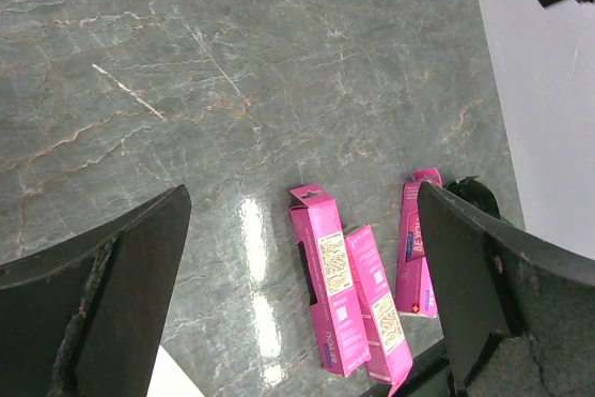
Exercise: find the lateral displacement from the fingertips to the purple box @ (x=416, y=300). A rough figure will do.
Right by 13 cm

What's the approach distance from the fingertips to the purple box @ (x=416, y=300)? A rough figure will do.
About 8 cm

